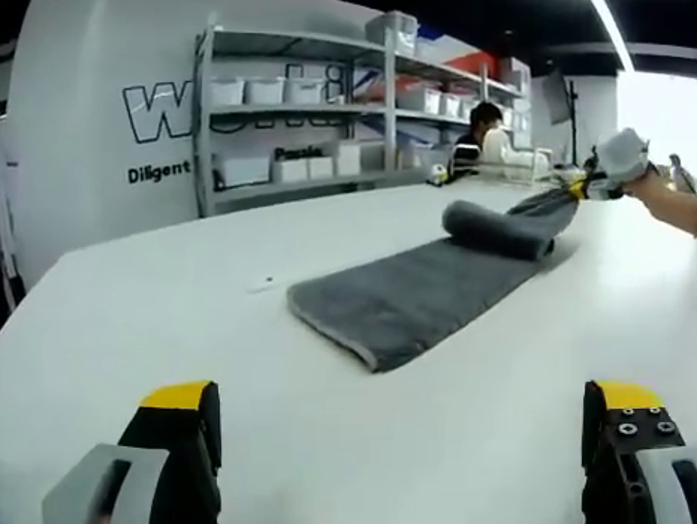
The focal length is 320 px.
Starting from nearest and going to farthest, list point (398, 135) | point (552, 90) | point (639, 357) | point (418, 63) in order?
point (639, 357)
point (552, 90)
point (418, 63)
point (398, 135)

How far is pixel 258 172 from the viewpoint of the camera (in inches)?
89.69

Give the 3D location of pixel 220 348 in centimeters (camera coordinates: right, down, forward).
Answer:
(-11.9, 7.8, 26.8)

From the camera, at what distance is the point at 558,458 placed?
0.12m

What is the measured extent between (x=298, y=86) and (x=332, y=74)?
2.596 feet

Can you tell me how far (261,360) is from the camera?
251mm

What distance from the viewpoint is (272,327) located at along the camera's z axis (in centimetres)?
30.0

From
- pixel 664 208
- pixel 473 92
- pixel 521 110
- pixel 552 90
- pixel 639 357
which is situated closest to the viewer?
pixel 639 357

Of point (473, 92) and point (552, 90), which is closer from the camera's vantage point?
point (552, 90)

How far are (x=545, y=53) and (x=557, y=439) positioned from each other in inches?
237.70

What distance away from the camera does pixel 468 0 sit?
2540 mm

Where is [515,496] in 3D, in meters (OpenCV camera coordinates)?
(0.077, 0.121, 0.111)

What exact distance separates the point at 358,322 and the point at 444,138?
4.05 m

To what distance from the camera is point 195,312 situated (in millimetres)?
334

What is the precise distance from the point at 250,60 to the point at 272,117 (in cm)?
56.9

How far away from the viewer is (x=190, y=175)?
2.24m

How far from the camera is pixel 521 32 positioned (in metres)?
3.17

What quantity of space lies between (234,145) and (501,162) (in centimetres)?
207.3

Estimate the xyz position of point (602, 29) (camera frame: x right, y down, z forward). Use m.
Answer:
(3.433, -3.345, 2.443)

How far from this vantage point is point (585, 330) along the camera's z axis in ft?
0.76

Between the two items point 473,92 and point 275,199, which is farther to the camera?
point 473,92

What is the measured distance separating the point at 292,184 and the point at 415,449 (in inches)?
89.98
